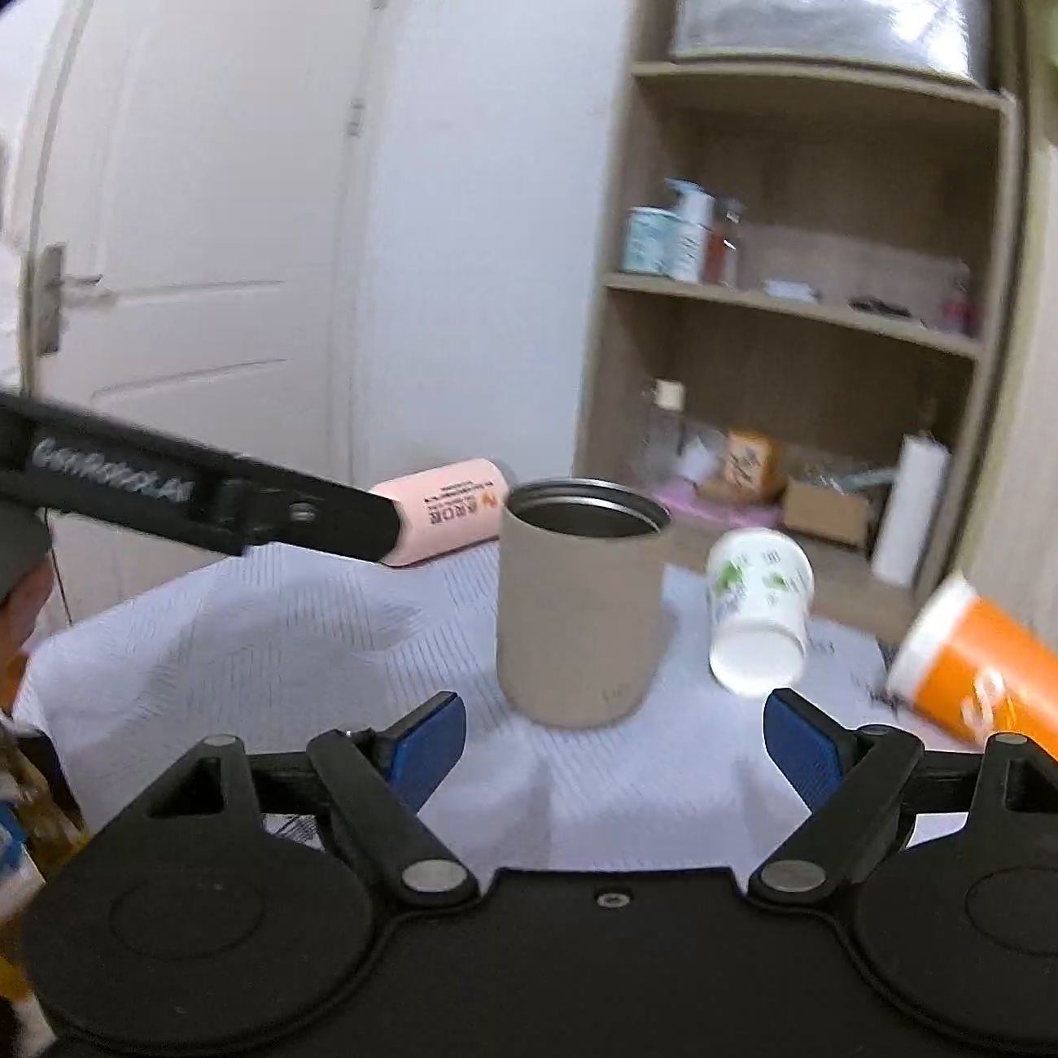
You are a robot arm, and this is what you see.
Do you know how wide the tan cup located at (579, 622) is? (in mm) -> 72 mm.
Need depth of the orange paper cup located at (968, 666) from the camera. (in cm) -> 27.6 cm.
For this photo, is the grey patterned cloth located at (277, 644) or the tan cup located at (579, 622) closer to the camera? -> The tan cup.
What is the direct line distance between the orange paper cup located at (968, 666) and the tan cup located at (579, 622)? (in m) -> 0.204 m.
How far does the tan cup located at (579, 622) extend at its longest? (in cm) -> 11.7 cm.
